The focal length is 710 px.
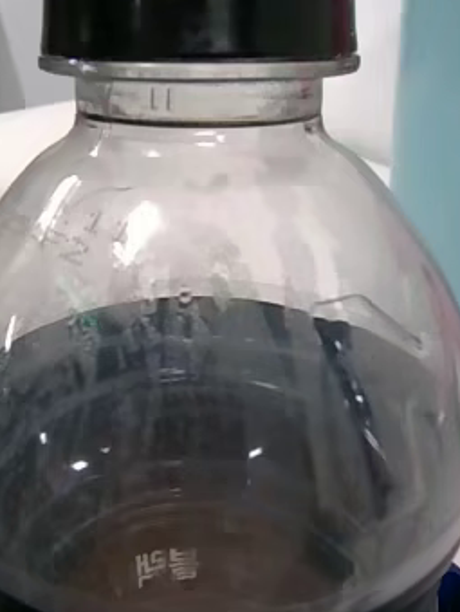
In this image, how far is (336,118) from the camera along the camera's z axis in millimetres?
676

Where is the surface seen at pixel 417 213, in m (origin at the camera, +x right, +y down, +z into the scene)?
(0.099, -0.049, 0.383)

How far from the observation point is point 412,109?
0.37 metres

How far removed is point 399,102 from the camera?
37.9 cm

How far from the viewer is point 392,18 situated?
58.4 cm

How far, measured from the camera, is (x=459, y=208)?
359 mm

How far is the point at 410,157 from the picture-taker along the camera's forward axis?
0.38 m

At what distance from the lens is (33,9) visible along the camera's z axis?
1247 millimetres

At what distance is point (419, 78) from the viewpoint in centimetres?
35.6

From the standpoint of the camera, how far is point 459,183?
13.91 inches
